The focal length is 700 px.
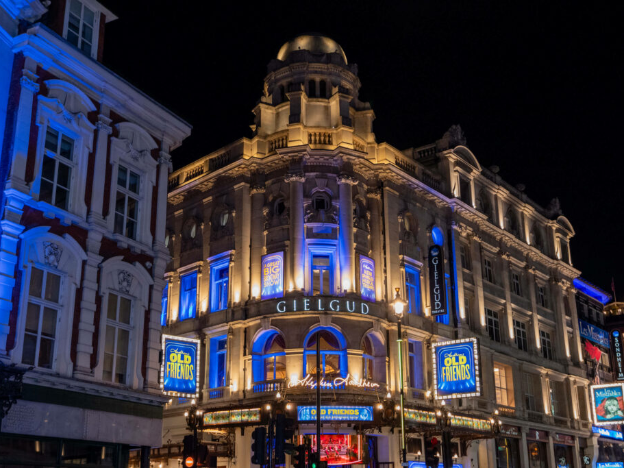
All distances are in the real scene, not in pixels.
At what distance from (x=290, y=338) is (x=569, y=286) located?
32.1m

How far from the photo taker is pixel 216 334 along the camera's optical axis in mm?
37565

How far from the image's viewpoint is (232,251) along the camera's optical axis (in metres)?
37.6

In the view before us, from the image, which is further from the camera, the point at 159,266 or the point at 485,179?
the point at 485,179

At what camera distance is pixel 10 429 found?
16.6 metres

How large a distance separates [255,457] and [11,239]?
8208 millimetres

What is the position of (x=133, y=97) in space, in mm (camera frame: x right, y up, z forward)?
(-5736, 4391, 22478)

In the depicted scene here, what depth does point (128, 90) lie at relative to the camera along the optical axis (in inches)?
874

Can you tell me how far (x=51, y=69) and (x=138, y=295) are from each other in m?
7.13

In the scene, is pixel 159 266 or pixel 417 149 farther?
pixel 417 149

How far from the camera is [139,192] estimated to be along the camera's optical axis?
22761 mm

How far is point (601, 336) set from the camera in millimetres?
62476

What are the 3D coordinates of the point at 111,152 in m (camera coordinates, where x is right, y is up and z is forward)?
(-6.24, 2.53, 21.68)

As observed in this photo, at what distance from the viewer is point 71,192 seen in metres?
20.0

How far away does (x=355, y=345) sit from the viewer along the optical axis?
3478cm

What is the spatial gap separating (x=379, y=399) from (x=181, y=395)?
11.6m

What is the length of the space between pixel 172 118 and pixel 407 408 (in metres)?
18.6

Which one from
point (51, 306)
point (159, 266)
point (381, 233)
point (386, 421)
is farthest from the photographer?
point (381, 233)

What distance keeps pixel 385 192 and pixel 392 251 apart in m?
3.41

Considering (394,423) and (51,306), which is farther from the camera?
(394,423)

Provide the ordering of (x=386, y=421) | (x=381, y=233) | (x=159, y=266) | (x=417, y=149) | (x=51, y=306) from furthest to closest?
(x=417, y=149) → (x=381, y=233) → (x=386, y=421) → (x=159, y=266) → (x=51, y=306)

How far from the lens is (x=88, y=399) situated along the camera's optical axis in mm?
18927

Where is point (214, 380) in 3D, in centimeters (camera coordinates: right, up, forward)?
(-519, -783, 3731)
